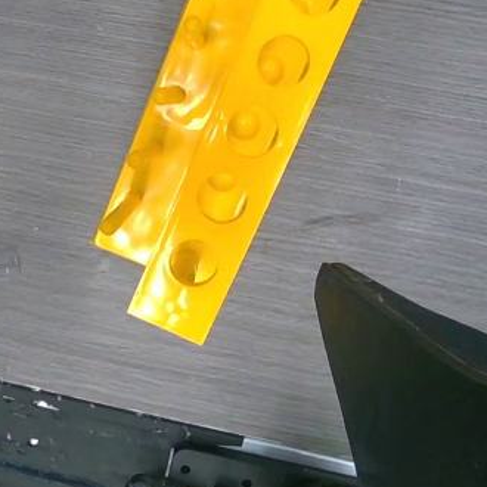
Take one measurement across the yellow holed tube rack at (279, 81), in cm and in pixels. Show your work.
Physical size ≈ 3.8 cm
Endpoints: (233, 60), (316, 99)
Apparent size = √((316 - 233)² + (99 - 60)²) = 92 px
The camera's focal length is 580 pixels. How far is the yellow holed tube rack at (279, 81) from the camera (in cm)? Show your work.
Depth = focal length × physical size / apparent size = 580 × 3.8 / 92 = 24.0 cm
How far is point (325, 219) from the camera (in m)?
0.340
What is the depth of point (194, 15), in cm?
31.6
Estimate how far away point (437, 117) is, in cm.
32.4
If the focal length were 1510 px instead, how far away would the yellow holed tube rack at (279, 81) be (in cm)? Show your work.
Depth = focal length × physical size / apparent size = 1510 × 3.8 / 92 = 62.4 cm
